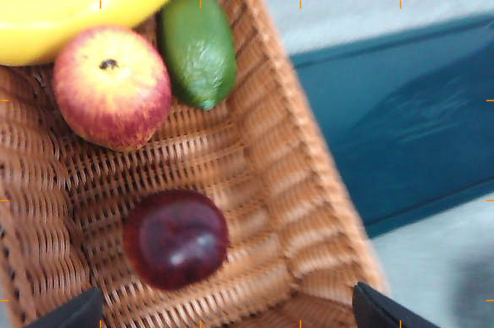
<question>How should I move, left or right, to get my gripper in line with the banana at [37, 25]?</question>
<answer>left</answer>
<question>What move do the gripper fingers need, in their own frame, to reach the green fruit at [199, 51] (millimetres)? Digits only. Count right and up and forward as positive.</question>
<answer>-20, 76, 159</answer>
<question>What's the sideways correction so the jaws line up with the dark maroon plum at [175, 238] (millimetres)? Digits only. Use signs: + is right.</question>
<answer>-30</answer>
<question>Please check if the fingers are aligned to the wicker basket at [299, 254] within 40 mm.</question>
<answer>Nope.</answer>
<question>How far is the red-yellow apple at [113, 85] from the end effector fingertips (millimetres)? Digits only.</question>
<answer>147</answer>
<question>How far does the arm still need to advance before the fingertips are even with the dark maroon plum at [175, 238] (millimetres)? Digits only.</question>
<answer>83</answer>
